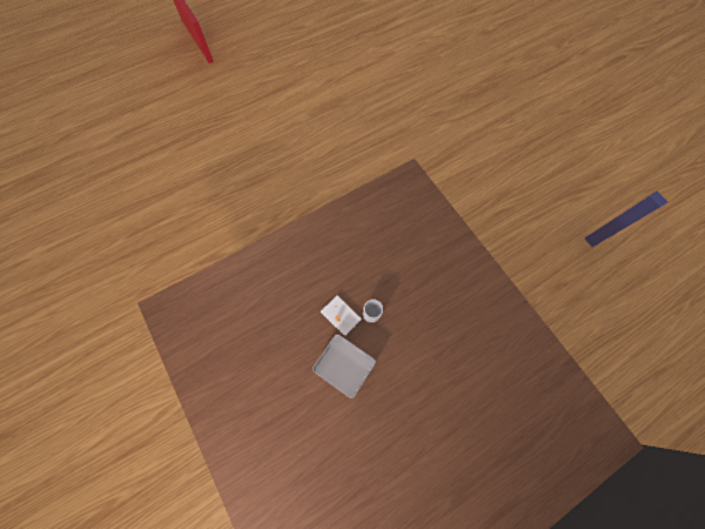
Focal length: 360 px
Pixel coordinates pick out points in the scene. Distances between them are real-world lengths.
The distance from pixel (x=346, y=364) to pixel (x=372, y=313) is 6.8 in.
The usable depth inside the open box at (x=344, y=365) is 2.6 in.
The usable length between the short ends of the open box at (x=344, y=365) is 5.3 in.
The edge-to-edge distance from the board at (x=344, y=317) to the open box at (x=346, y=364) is 0.6 in.
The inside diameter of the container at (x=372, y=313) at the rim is 2.0 in.
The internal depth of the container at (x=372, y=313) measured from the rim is 2.6 in.
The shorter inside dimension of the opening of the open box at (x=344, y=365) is 4.7 in.
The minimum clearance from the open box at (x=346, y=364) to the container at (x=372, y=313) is 3.5 in.
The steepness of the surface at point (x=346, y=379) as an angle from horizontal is 0°.
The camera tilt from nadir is 20°.
